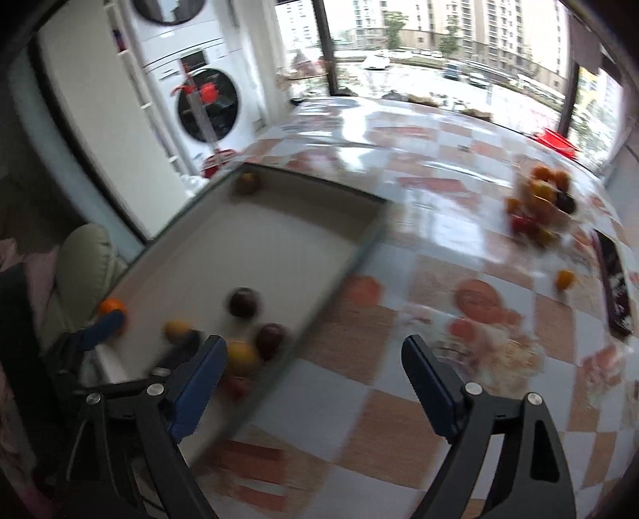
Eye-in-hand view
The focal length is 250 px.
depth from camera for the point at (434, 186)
Looks like 26.1 cm.
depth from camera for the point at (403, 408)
Looks like 14.3 cm.
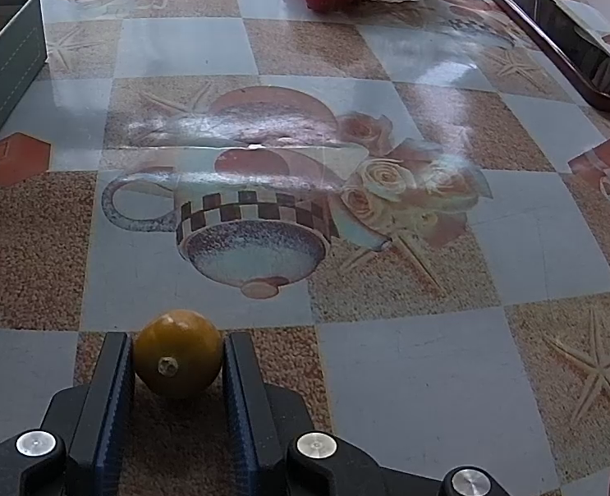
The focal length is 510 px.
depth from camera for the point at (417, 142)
Looks like 20.9 cm.
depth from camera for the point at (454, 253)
Looks like 17.2 cm.
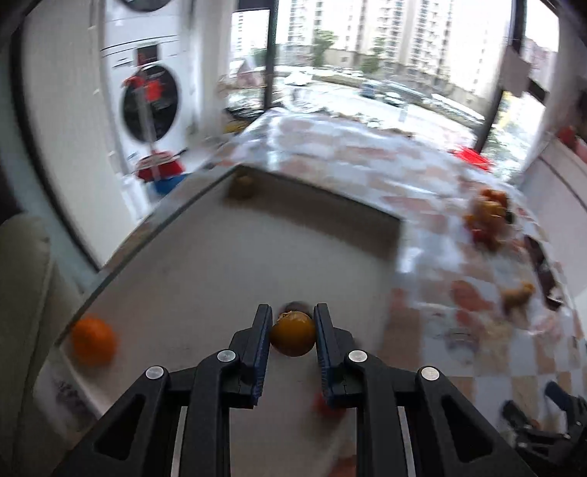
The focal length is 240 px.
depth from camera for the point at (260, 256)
Looks like 22.6 cm.
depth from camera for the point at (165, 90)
Looks like 109.0 cm.
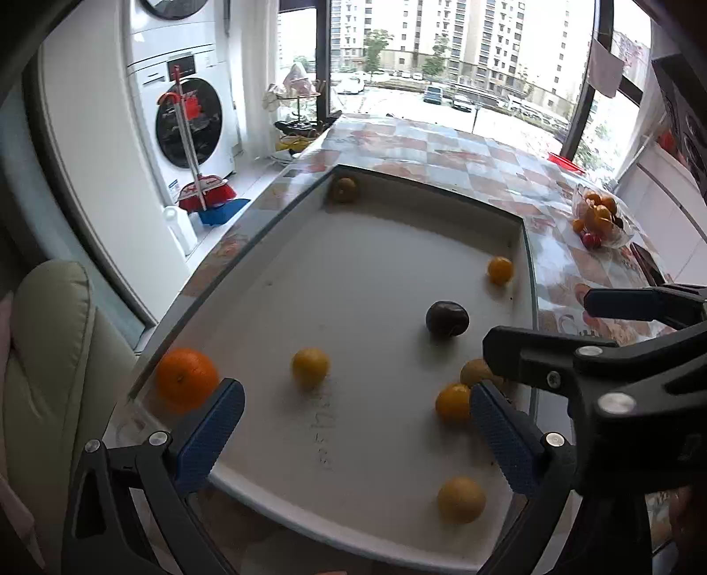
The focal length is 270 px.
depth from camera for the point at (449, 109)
Looks like 223.0 cm.
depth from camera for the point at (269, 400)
Looks like 14.8 cm.
